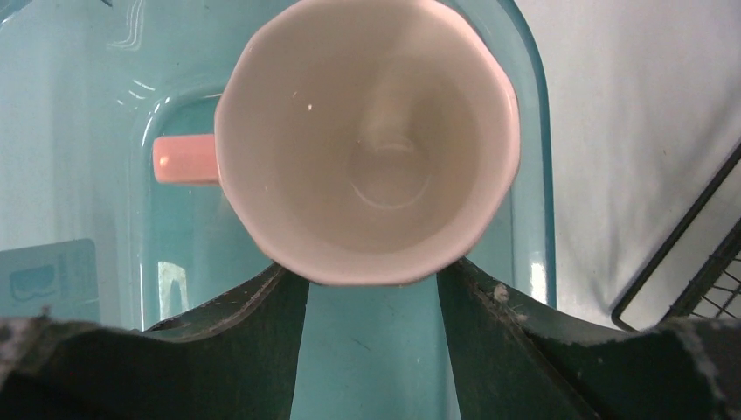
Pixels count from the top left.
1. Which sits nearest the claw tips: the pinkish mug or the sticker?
the pinkish mug
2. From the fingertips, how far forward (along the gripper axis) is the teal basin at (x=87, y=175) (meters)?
0.090 m
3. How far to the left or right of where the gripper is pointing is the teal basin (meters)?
0.186 m to the left
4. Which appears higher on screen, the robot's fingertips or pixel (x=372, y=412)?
the robot's fingertips
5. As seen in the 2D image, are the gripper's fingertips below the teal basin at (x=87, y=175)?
yes
